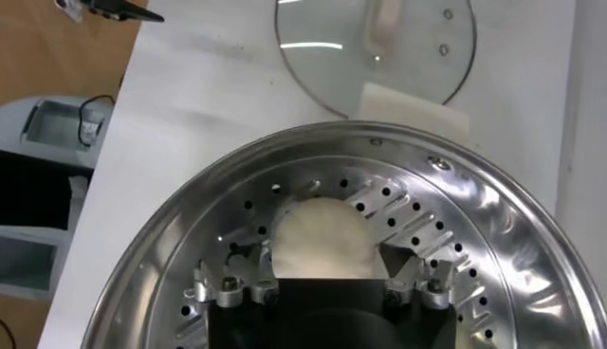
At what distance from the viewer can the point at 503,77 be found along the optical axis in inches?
17.35

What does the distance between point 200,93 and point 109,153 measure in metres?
0.134

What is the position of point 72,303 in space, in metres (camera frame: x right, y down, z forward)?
(-0.273, 0.149, 0.358)

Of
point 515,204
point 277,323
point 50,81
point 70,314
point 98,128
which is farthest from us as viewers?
point 50,81

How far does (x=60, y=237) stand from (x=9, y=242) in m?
0.128

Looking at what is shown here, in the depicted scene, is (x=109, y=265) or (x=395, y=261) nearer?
(x=395, y=261)

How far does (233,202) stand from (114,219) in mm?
225

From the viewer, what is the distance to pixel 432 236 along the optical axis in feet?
0.814

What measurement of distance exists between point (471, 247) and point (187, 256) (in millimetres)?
220

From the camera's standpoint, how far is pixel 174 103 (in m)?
0.396

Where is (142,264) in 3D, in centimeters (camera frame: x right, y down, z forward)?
(-9.6, 5.2, 18.1)

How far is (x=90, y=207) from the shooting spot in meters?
0.373

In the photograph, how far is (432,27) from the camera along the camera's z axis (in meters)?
0.439

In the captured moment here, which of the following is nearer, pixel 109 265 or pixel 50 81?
pixel 109 265

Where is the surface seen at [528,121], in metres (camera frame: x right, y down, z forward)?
(0.313, -0.076, 0.435)

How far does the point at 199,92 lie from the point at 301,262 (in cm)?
27.6

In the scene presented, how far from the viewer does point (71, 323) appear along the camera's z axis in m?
0.355

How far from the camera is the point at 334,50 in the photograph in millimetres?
422

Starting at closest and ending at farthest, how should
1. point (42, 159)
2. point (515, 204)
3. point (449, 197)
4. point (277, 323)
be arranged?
point (277, 323), point (515, 204), point (449, 197), point (42, 159)

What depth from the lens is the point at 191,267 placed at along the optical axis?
0.234m

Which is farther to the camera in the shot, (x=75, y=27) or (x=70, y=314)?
(x=75, y=27)

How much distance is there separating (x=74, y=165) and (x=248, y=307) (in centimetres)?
89.3

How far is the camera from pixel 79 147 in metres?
0.896
